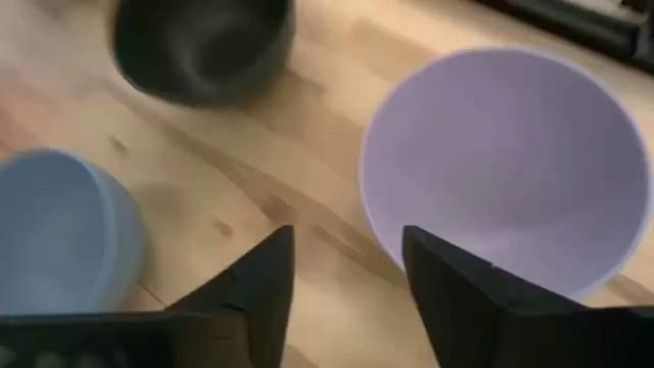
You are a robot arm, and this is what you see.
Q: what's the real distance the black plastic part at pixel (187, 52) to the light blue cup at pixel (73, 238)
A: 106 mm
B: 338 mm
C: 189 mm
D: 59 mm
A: C
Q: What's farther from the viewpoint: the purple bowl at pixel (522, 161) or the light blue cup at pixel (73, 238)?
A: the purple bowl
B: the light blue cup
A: B
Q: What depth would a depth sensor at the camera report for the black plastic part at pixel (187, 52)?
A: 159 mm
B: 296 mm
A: B
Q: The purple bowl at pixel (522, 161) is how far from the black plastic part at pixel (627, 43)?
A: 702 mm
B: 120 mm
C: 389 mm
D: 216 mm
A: B
